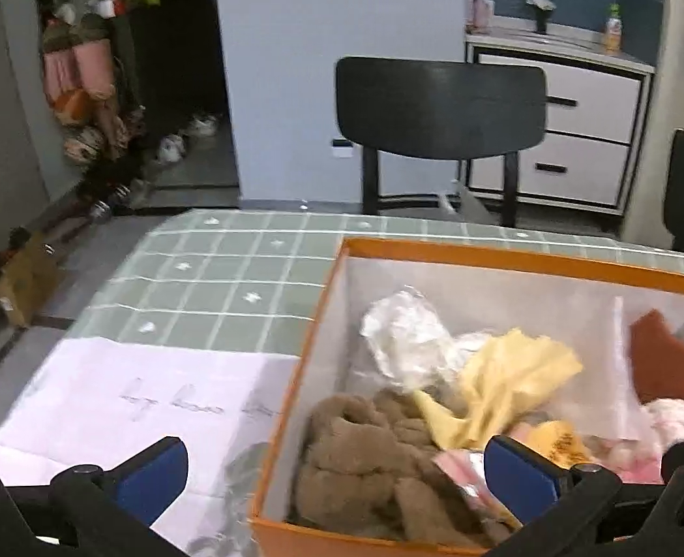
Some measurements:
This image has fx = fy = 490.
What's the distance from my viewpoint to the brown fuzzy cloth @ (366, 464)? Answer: 217 mm
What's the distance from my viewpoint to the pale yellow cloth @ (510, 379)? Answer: 267 mm
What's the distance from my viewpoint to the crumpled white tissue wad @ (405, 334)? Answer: 302 mm
